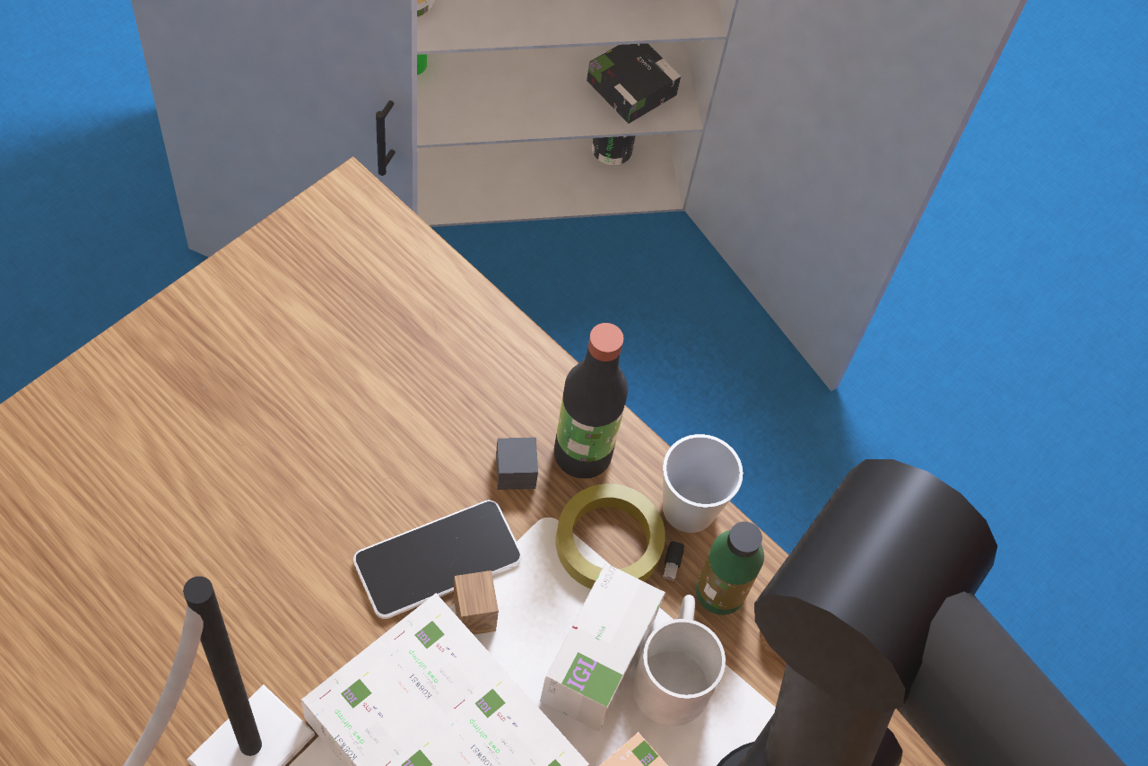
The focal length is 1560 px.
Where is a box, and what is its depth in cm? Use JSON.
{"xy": [601, 647], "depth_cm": 141.3}
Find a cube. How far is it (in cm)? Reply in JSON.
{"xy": [517, 463], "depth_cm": 153.7}
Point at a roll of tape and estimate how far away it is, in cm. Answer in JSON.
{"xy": [615, 500], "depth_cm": 154.7}
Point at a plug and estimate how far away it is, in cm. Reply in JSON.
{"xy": [673, 560], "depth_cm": 153.0}
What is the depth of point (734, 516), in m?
1.572
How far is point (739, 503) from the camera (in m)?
2.403
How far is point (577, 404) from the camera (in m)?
1.456
